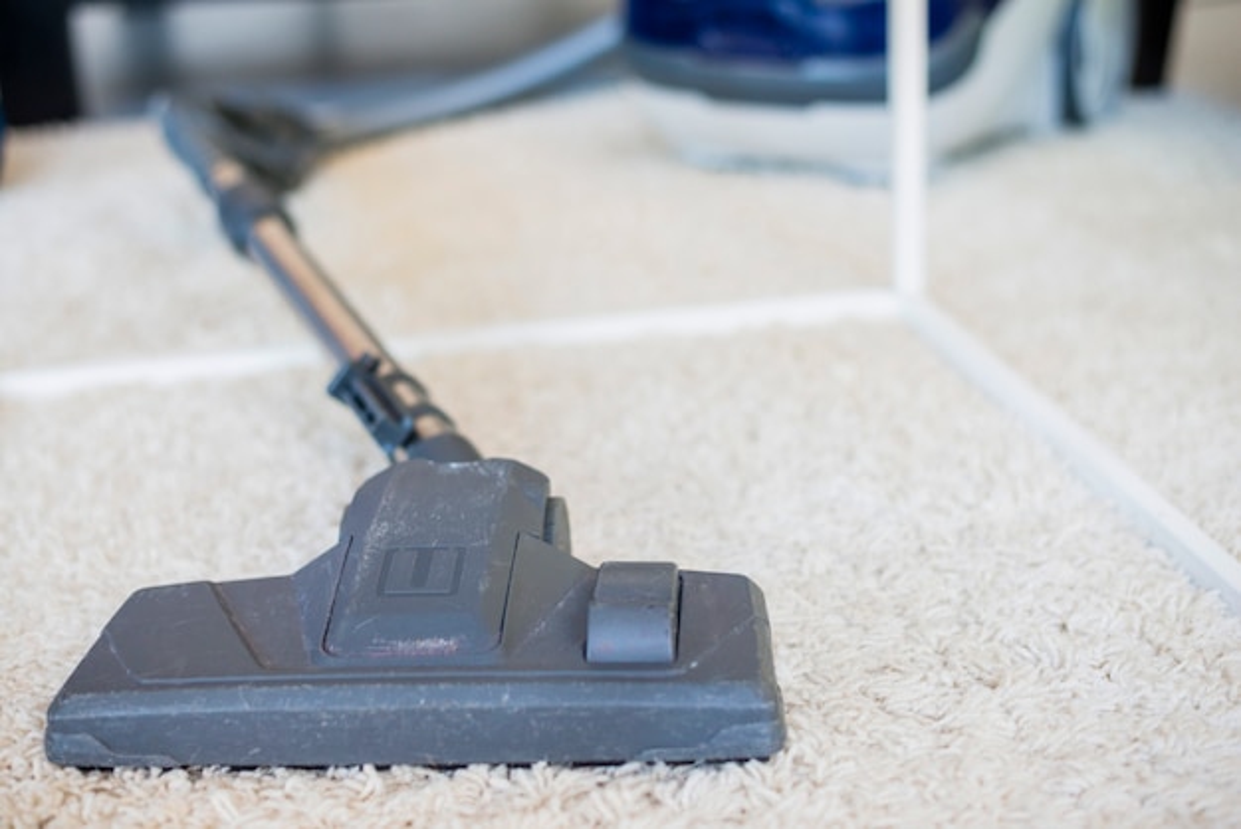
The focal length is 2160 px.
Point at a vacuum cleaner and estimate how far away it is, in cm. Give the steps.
Pixel: (415, 564)
Edges: (165, 112), (546, 760)
Size in the image = √((546 - 165)² + (760 - 112)²) = 752 px
True size ≈ 45.0 cm
Distance from the camera = focal length · true size / size in the image = 2160 · 45.0 / 752 = 129.3 cm
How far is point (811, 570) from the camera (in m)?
1.550
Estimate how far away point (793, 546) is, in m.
1.592
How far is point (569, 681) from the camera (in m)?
1.259
